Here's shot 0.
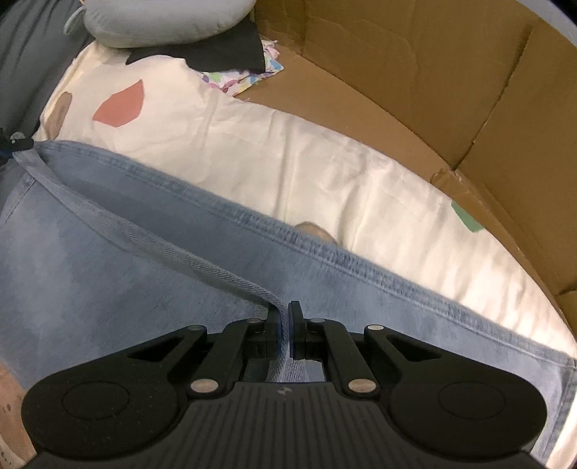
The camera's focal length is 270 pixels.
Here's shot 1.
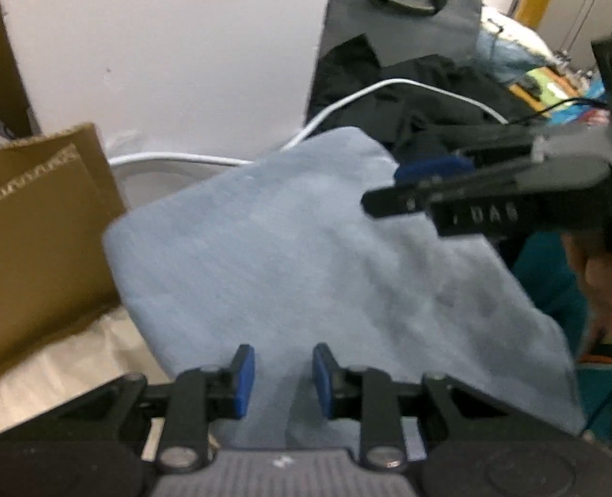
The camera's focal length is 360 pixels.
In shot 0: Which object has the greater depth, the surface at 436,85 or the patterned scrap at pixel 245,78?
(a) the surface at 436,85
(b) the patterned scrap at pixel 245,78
b
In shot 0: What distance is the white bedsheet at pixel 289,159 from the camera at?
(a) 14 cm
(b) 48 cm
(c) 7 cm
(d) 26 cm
d
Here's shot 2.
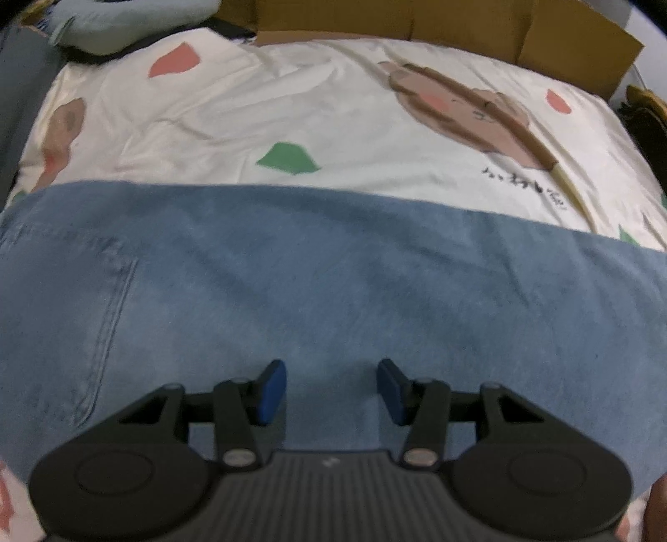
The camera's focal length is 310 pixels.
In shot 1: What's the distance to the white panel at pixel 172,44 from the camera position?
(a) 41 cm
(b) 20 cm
b
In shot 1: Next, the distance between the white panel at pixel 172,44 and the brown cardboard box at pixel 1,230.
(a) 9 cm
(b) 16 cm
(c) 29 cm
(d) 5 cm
b
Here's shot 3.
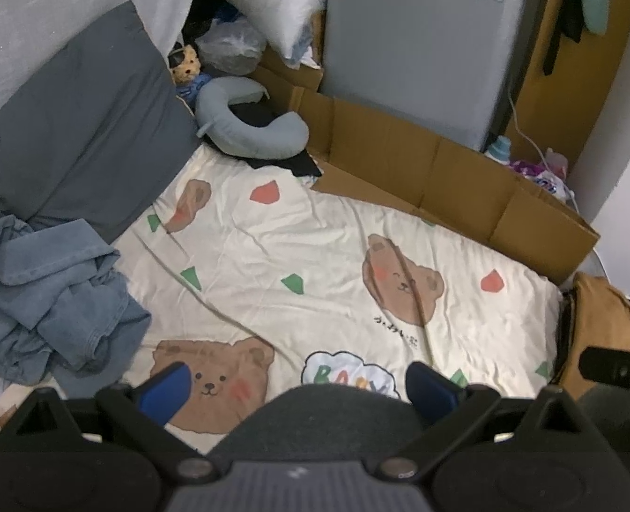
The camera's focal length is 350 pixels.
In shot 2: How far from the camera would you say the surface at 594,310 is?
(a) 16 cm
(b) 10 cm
a
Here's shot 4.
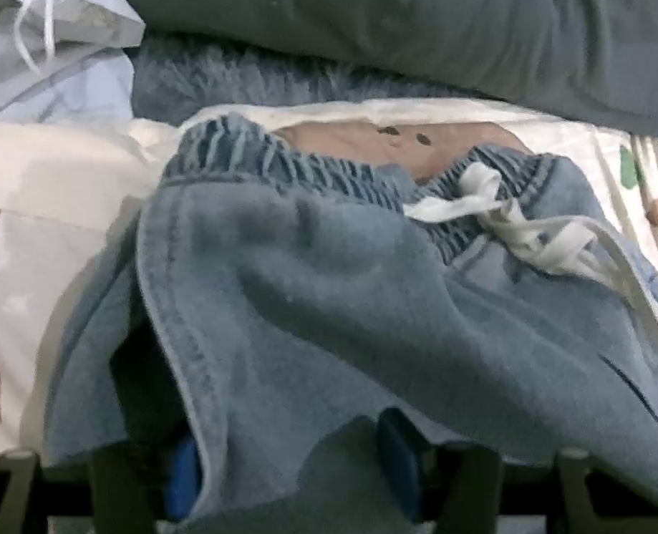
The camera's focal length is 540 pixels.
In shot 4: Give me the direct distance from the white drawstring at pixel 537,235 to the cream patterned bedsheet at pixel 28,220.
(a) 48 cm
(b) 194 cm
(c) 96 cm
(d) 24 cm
d
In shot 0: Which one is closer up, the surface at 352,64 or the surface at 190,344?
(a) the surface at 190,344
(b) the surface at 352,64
a
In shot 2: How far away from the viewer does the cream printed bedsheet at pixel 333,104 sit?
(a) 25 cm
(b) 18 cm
a
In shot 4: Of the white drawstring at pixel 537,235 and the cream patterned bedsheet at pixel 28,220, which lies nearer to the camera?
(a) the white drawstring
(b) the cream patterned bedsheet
b
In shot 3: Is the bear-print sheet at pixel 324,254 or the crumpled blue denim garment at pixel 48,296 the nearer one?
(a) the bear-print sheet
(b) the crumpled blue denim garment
b
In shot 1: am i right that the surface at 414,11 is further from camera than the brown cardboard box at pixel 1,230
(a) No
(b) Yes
b
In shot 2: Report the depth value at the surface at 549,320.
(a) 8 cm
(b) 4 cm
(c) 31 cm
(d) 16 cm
d
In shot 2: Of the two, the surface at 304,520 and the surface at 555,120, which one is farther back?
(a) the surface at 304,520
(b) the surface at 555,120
b
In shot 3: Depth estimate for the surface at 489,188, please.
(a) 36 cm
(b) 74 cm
b
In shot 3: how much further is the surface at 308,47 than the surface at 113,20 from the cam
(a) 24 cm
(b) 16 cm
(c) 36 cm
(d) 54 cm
a
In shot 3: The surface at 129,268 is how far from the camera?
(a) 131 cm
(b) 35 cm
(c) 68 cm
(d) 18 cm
c
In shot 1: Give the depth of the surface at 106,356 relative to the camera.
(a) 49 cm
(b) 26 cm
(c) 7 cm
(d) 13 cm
b
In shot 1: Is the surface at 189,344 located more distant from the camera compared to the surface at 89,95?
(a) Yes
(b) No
b
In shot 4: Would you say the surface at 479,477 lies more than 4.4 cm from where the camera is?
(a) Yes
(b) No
a
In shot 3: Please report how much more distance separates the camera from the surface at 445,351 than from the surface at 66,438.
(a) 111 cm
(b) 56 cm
b
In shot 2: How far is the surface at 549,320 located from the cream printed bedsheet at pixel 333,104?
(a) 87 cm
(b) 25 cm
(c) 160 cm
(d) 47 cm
b
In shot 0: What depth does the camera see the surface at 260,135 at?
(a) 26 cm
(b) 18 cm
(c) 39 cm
a
